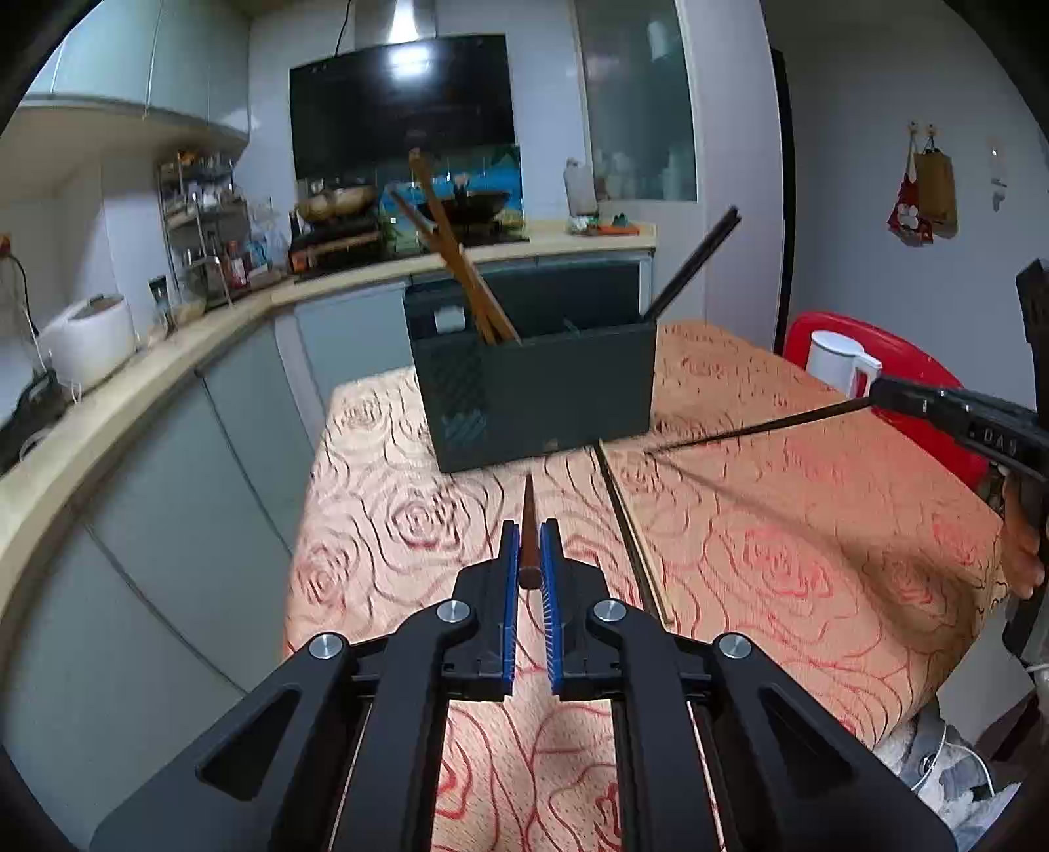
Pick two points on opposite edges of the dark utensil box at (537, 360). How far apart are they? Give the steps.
Physical size ≈ 16.6 cm
Edges: (520, 269), (555, 450)
Size in the image = √((555 − 520)² + (450 − 269)²) = 184 px
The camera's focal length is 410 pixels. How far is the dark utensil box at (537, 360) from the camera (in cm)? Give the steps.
Distance = focal length × physical size ÷ size in the image = 410 × 16.6 ÷ 184 = 37.0 cm
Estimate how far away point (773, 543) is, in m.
0.255
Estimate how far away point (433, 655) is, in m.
0.062
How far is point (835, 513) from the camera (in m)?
0.266
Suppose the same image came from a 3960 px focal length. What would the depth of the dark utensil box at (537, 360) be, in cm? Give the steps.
Distance = focal length × physical size ÷ size in the image = 3960 × 16.6 ÷ 184 = 357.3 cm
